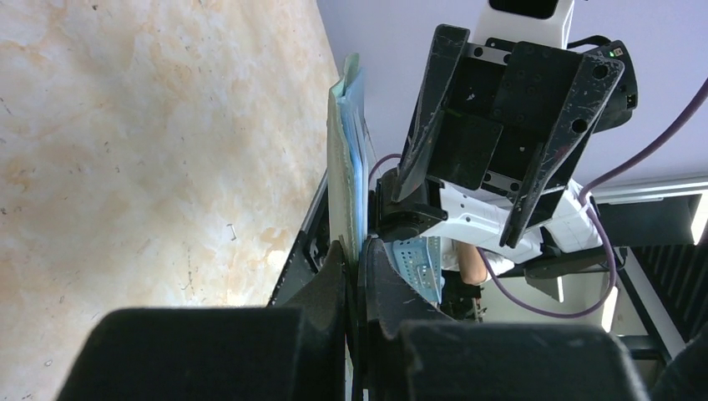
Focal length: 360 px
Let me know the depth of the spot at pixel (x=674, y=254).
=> The camera is 3.710 m from the spot at pixel (x=674, y=254).
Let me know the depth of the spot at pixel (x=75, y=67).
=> The camera is 0.195 m from the spot at pixel (x=75, y=67).
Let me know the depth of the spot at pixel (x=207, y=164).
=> The camera is 0.289 m from the spot at pixel (x=207, y=164).
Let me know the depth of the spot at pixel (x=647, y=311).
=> The camera is 3.959 m from the spot at pixel (x=647, y=311).
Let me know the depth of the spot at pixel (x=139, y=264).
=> The camera is 0.219 m from the spot at pixel (x=139, y=264).
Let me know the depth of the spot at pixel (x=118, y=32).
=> The camera is 0.224 m from the spot at pixel (x=118, y=32).
